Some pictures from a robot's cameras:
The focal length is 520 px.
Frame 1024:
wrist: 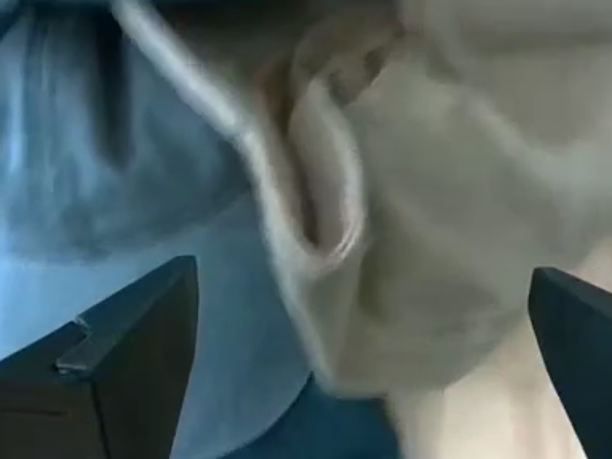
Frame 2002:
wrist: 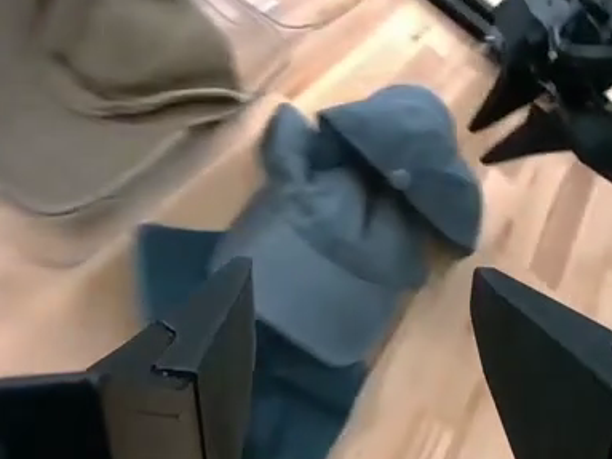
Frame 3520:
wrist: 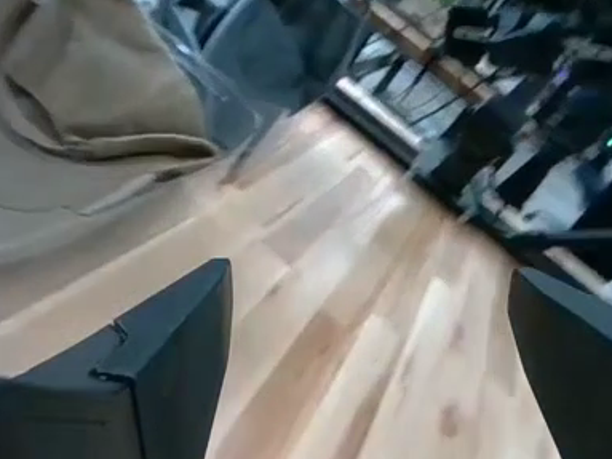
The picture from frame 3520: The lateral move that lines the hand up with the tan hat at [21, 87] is 23 cm left.
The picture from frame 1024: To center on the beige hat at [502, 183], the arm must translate right.
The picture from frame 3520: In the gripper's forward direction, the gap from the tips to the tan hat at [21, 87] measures 26 cm.
